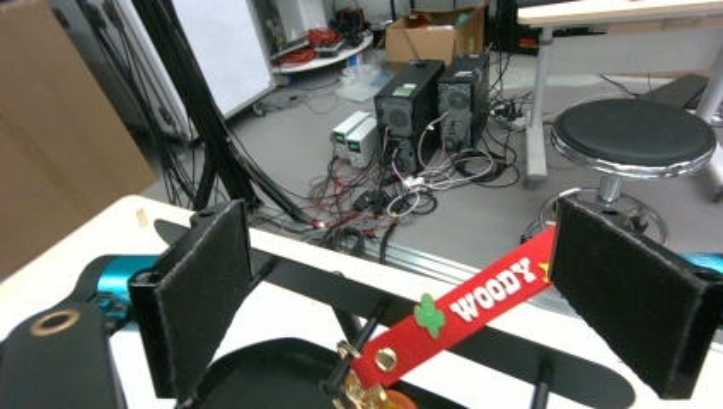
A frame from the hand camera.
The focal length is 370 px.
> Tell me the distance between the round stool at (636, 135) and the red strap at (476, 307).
91.6cm.
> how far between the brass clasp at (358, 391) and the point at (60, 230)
196.1cm.
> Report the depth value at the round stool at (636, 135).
81.8cm.
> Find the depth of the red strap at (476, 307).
13.0cm.
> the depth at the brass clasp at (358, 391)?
14.3cm.
